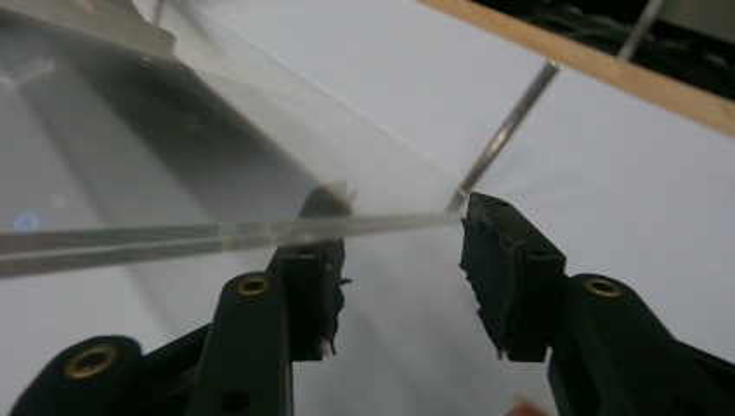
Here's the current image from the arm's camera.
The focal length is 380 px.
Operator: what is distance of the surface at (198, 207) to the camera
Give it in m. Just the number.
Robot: 0.178
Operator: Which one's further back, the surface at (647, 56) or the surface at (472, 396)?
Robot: surface at (647, 56)
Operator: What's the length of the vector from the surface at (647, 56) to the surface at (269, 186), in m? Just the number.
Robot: 1.972
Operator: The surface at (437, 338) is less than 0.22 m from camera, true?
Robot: yep
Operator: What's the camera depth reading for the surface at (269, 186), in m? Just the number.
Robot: 0.189
